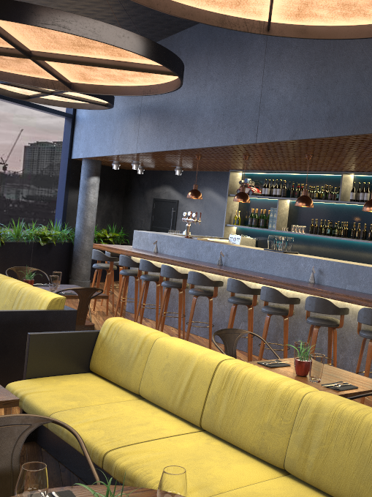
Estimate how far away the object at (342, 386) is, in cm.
422.4
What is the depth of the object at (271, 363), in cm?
471.5
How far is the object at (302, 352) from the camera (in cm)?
468.0
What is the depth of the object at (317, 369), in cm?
430.5
